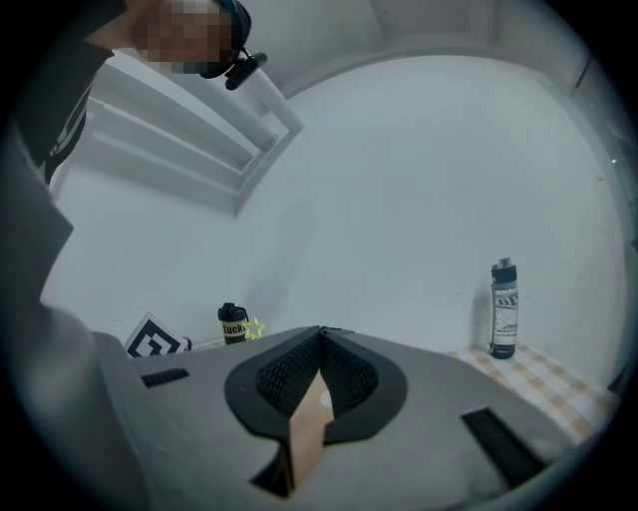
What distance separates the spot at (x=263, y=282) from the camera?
roughly 27.0 in
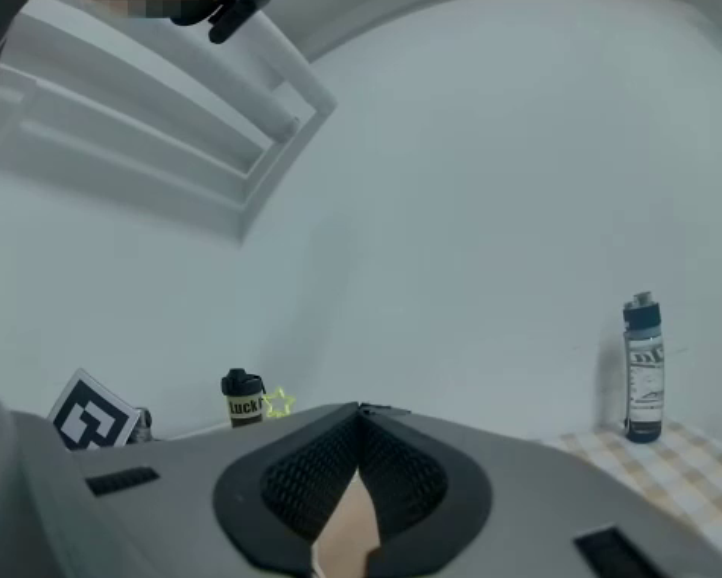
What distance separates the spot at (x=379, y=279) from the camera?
roughly 23.1 in
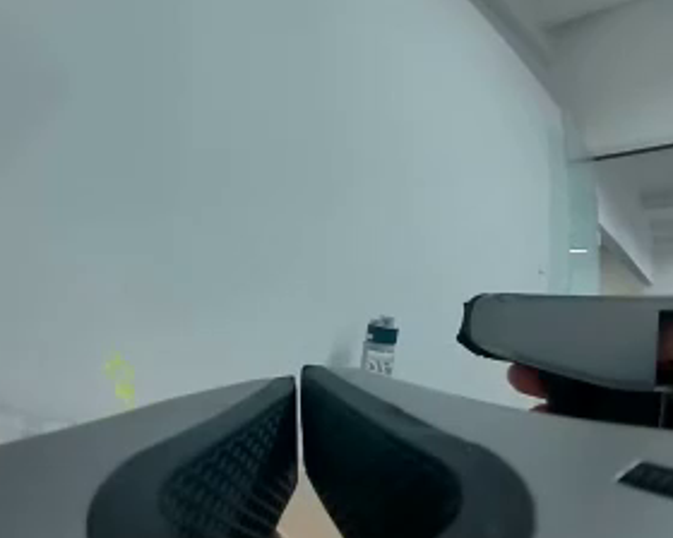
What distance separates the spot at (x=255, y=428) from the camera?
roughly 3.7 in
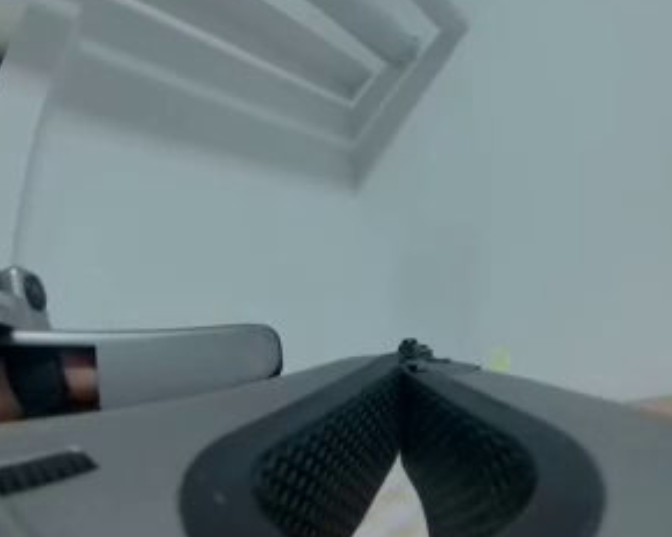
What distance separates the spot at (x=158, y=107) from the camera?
roughly 31.7 in
